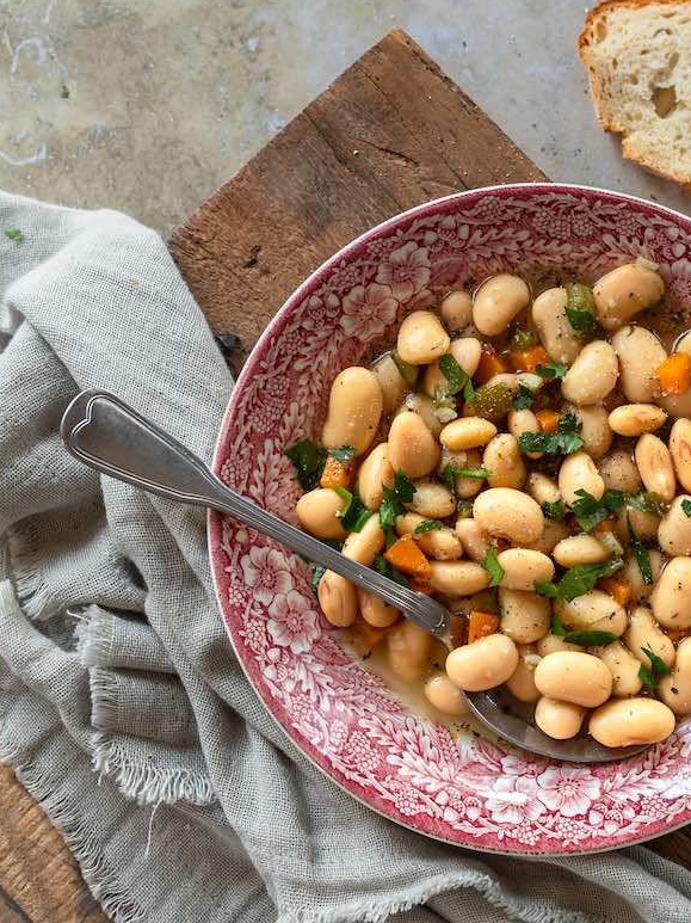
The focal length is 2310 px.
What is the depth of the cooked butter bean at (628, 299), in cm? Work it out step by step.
Endpoints: (597, 319), (662, 276)
Physical span ≈ 2.4 cm
Span in the image = √((662 − 597)² + (319 − 276)²) = 78 px
Distance from the camera = focal length × physical span / span in the image = 2310 × 2.4 / 78 = 71.1 cm
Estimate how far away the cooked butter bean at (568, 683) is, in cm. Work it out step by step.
Endpoints: (533, 679), (612, 679)
Physical span ≈ 2.4 cm
Span in the image = 612 − 533 = 79 px
Distance from the camera = focal length × physical span / span in the image = 2310 × 2.4 / 79 = 70.2 cm
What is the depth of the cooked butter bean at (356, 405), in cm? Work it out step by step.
Endpoints: (356, 366), (339, 450)
Physical span ≈ 2.7 cm
Span in the image = √((356 − 339)² + (450 − 366)²) = 86 px
Distance from the camera = focal length × physical span / span in the image = 2310 × 2.7 / 86 = 72.5 cm
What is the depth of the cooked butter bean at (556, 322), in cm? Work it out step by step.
Endpoints: (545, 290), (568, 364)
Physical span ≈ 2.4 cm
Span in the image = √((568 − 545)² + (364 − 290)²) = 77 px
Distance from the camera = focal length × physical span / span in the image = 2310 × 2.4 / 77 = 72.0 cm
